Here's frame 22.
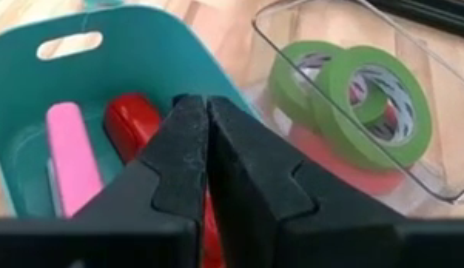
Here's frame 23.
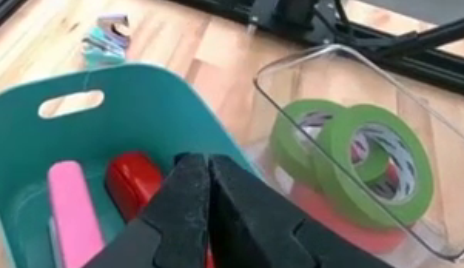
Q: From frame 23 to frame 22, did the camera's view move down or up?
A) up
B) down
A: B
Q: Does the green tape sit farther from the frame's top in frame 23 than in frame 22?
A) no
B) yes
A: B
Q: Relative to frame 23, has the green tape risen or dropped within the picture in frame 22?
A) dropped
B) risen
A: B
